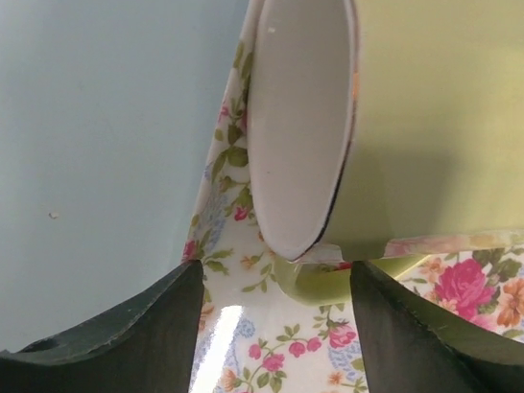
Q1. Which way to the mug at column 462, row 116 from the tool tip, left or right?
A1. Easy: right.

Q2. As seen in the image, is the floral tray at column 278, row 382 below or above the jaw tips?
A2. In the image, the floral tray at column 278, row 382 is below the jaw tips.

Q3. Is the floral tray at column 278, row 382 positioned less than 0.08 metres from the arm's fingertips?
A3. yes

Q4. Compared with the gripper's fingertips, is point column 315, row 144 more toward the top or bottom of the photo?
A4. Point column 315, row 144 is nearer the top of the photo than the gripper's fingertips.

